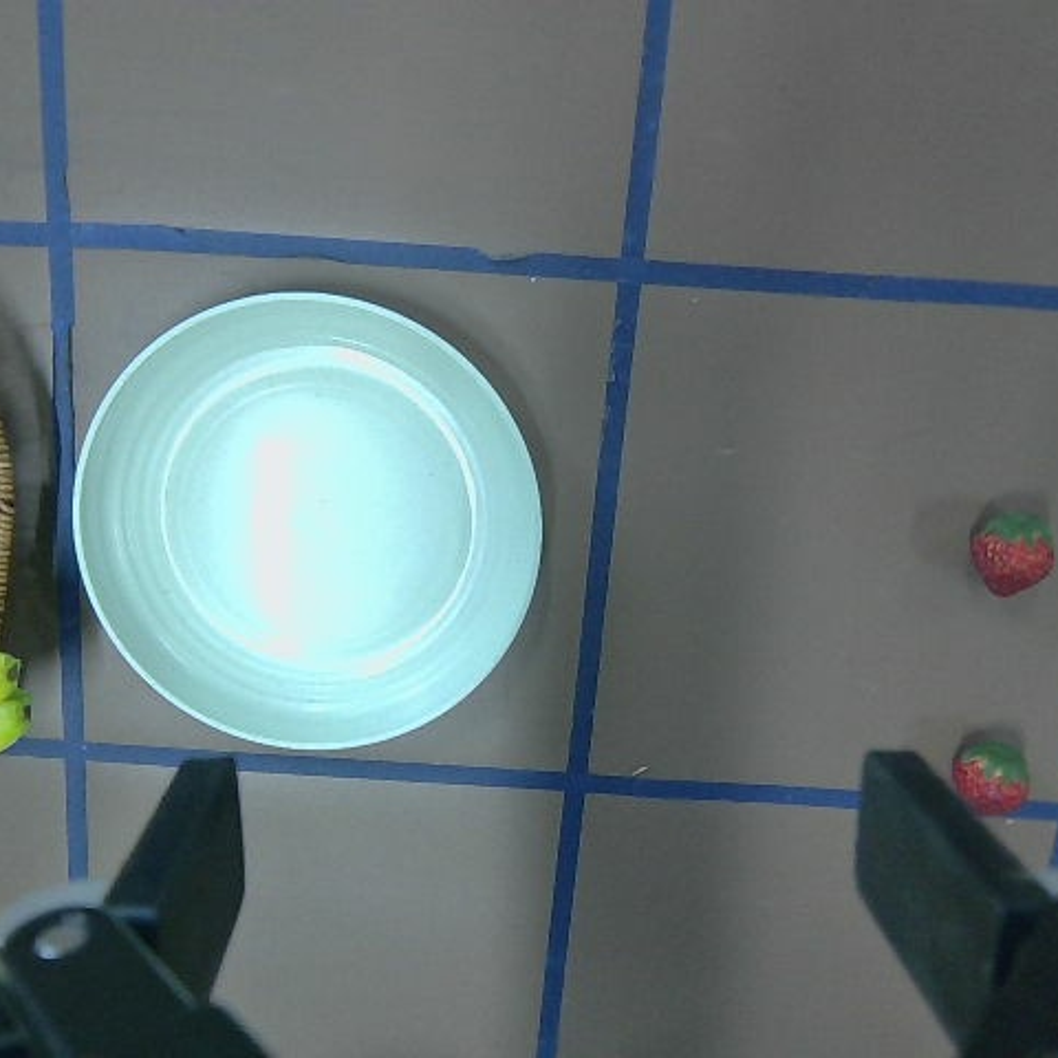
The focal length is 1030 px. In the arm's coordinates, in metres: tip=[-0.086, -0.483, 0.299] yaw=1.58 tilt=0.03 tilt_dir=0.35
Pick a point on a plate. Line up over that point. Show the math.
Plate: pixel (307, 490)
Going straight down, the gripper lands at: (509, 462)
Offset right in the image: about -0.087 m
Offset up in the image: about -0.013 m
Image right, in the arm's axes = (cos(yaw), sin(yaw)) = (cos(1.58), sin(1.58)) = (-0.009, 1.000)
Image up, in the arm's axes = (-sin(yaw), cos(yaw)) = (-1.000, -0.009)
Move = offset right * image right + offset up * image up = -0.087 * (-0.009, 1.000) + (-0.013) * (-1.000, -0.009) = (0.014, -0.087) m
Target = tip + move = (-0.086, -0.483) + (0.014, -0.087) = (-0.072, -0.570) m
Length of the move = sqrt(0.014^2 + (-0.087)^2) = 0.088 m
Lined up to begin with (within 0.02 m)? 0.088 >= 0.02, so no
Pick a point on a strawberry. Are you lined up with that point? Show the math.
Strawberry: pixel (1012, 549)
Going straight down, the gripper lands at: (509, 462)
Offset right in the image: about 0.210 m
Offset up in the image: about -0.040 m
Image right, in the arm's axes = (cos(yaw), sin(yaw)) = (cos(1.58), sin(1.58)) = (-0.009, 1.000)
Image up, in the arm's axes = (-sin(yaw), cos(yaw)) = (-1.000, -0.009)
Move = offset right * image right + offset up * image up = 0.210 * (-0.009, 1.000) + (-0.040) * (-1.000, -0.009) = (0.038, 0.210) m
Target = tip + move = (-0.086, -0.483) + (0.038, 0.210) = (-0.048, -0.273) m
Length of the move = sqrt(0.038^2 + 0.210^2) = 0.213 m
Lined up (within 0.02 m)? 0.213 >= 0.02, so no
